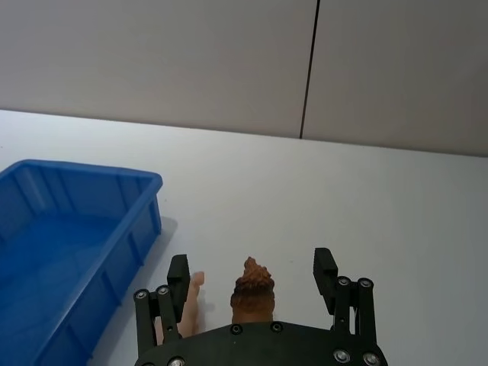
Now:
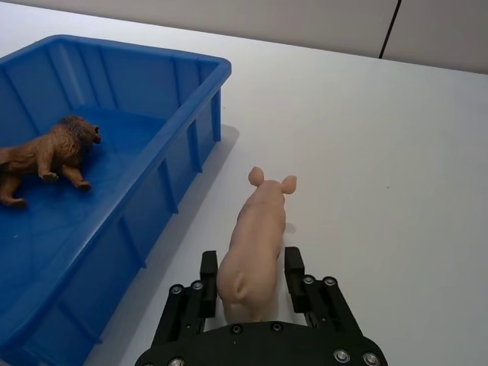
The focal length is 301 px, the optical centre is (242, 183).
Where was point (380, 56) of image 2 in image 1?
[300, 135]
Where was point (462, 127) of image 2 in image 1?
[355, 198]
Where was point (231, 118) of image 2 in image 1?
[172, 208]
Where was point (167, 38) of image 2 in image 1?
[120, 134]
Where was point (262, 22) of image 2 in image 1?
[200, 115]
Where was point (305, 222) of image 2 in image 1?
[225, 298]
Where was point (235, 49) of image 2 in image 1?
[178, 140]
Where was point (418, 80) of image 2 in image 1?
[326, 157]
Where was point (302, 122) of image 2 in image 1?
[229, 207]
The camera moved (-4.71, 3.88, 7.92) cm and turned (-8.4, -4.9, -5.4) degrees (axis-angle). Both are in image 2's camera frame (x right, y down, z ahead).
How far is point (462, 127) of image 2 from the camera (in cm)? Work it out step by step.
Same point in image 1: (355, 198)
Lens distortion: small
Corrected for the turn = (355, 198) rotated by (8.4, 4.9, 5.4) degrees = (386, 166)
Disparity in x = 386 - 462 = -76 px
Pixels from centre = 386 - 242 = 144 px
Depth = (focal length * move right - pixels from centre * move ahead) / disparity = (301 * (-4.71) - 144 * 7.92) / (-76) = (-1417.71 - 1140.48) / (-76) = -2558.19 / (-76) = 33.7 cm
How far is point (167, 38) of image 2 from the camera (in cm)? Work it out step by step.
Same point in image 1: (120, 134)
Lens distortion: small
Corrected for the turn = (120, 134) rotated by (8.4, 4.9, 5.4) degrees = (152, 79)
Disparity in y = 79 - 38 = 41 px
Pixels from centre = 79 - 183 = -104 px
Depth = (focal length * move down - pixels from centre * move ahead) / disparity = (301 * 3.88 - (-104) * 7.92) / 41 = (1167.88 - (-823.68)) / 41 = 1991.56 / 41 = 48.6 cm
